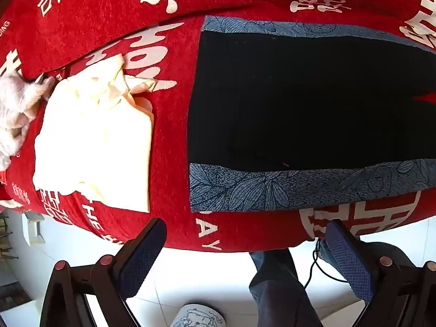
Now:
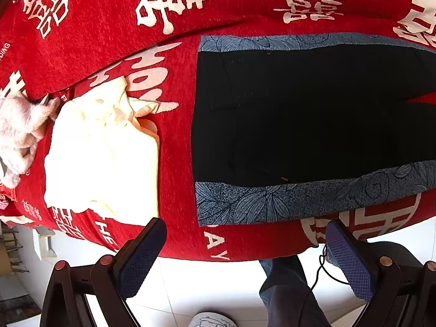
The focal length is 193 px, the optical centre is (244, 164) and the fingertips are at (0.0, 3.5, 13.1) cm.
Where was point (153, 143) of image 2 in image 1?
[147, 122]
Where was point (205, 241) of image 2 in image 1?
[196, 229]
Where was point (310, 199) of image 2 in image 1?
[312, 188]
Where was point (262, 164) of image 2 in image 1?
[262, 147]
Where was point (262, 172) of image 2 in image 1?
[263, 157]
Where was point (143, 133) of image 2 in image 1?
[137, 110]
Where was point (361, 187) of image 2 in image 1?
[364, 179]
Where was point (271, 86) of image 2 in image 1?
[275, 69]
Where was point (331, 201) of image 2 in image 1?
[332, 192]
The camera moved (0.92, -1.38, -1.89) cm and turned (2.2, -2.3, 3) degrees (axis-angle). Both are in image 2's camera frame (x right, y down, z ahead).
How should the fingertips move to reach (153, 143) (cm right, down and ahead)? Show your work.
Same point in image 1: (147, 122)
Lens distortion: too large to triangulate
Depth ≈ 30.9 cm
Right of the camera ≈ -15.9 cm
Down from the camera ≈ -3.5 cm
From the fingertips = (right, down, depth) - fingertips = (-15.9, -3.5, 30.9) - (0.0, 3.5, 13.1) = (-15.9, -7.0, 17.8) cm
Would the fingertips close on that exact spot? no
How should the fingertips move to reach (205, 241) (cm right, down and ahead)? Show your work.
Same point in image 1: (196, 229)
Lens distortion: small
With the camera's turn undone = (196, 229) rotated by (-2.2, 2.3, -3) degrees = (207, 239)
Shift in x = 207 - 205 = 2 px, too small to triangulate
Depth ≈ 32.5 cm
Right of the camera ≈ -7.2 cm
Down from the camera ≈ 14.1 cm
From the fingertips = (right, down, depth) - fingertips = (-7.2, 14.1, 32.5) - (0.0, 3.5, 13.1) = (-7.2, 10.6, 19.4) cm
Would the fingertips close on that exact spot? no
